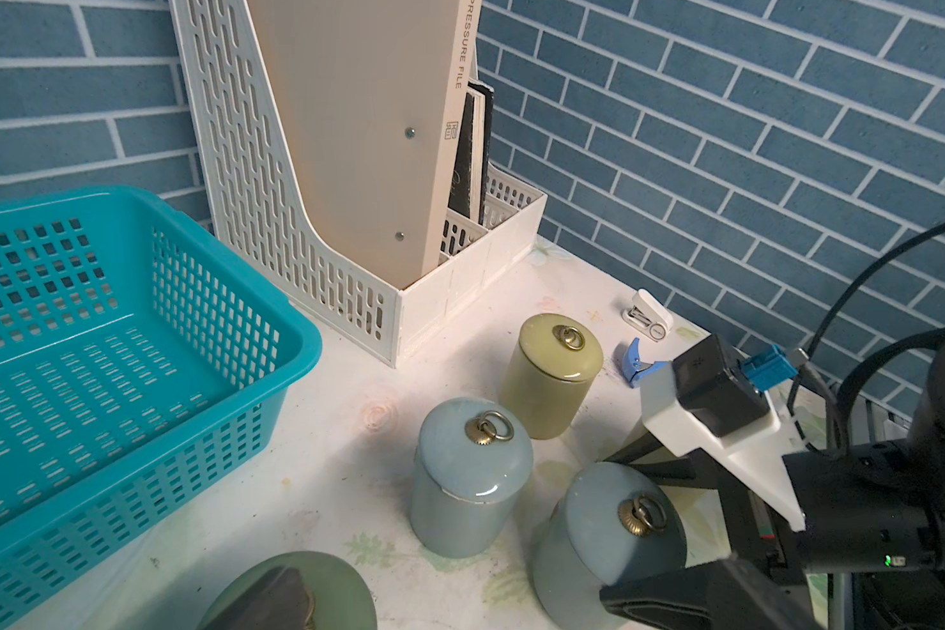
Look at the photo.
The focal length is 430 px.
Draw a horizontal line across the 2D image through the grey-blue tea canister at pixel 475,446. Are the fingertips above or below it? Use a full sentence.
In the 2D image, the fingertips are below the grey-blue tea canister at pixel 475,446.
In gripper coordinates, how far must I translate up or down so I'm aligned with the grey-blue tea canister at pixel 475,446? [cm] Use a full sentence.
The up/down offset of the grey-blue tea canister at pixel 475,446 from the tool axis, in gripper coordinates, is 10.5 cm down.
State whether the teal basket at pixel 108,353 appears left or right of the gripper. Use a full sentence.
To reach the teal basket at pixel 108,353, the hand has to go left.
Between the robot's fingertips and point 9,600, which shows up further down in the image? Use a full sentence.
Point 9,600 is further down in the image.
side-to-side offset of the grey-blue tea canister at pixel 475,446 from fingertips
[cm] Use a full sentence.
Relative to the jaws, the side-to-side position of the grey-blue tea canister at pixel 475,446 is 2.0 cm to the left.
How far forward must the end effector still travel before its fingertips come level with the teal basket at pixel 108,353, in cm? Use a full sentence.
Ignoring sideways offset, the teal basket at pixel 108,353 is ahead of the fingertips along the gripper's pointing direction by 25.7 cm.
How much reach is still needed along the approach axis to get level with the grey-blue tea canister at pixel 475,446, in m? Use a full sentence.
The gripper's remaining advance to be level with the grey-blue tea canister at pixel 475,446 is 0.155 m.
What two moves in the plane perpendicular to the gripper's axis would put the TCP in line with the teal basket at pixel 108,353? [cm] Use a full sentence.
The in-plane displacement from the gripper axis to the teal basket at pixel 108,353 amounts to 34.1 cm to the left and 9.7 cm down.
